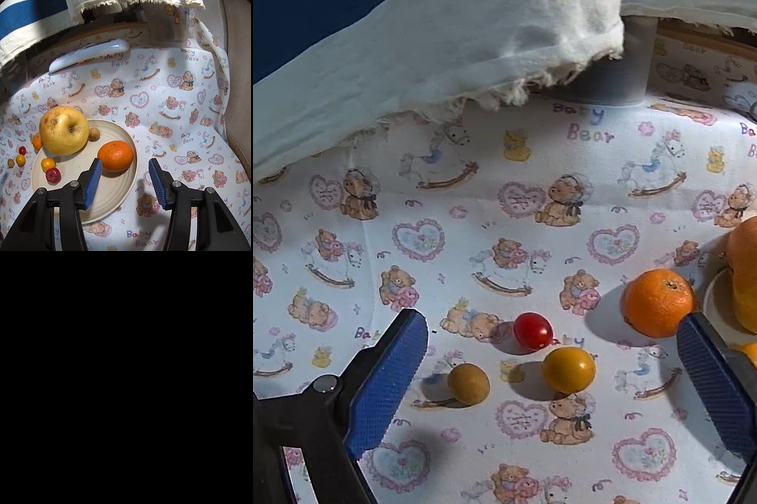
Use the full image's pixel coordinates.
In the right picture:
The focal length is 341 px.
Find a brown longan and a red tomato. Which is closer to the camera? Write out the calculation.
Brown longan: pixel (469, 383), depth ≈ 16.6 cm
Red tomato: pixel (534, 329), depth ≈ 20.6 cm
Depths: 16.6 < 20.6
Answer: brown longan
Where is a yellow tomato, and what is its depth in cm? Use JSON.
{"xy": [569, 369], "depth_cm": 17.4}
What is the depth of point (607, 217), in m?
0.220
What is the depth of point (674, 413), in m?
0.168
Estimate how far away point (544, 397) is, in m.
0.180
